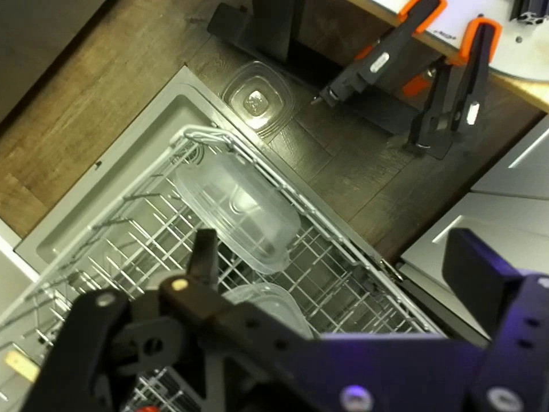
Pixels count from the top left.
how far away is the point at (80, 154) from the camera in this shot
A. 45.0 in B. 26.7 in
A
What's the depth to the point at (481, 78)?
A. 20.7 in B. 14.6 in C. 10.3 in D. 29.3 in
B
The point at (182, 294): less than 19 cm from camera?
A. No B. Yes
B
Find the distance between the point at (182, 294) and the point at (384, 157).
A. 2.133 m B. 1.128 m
B
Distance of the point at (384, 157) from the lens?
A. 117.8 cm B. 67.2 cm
A
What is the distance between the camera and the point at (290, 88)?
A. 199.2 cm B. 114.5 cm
B
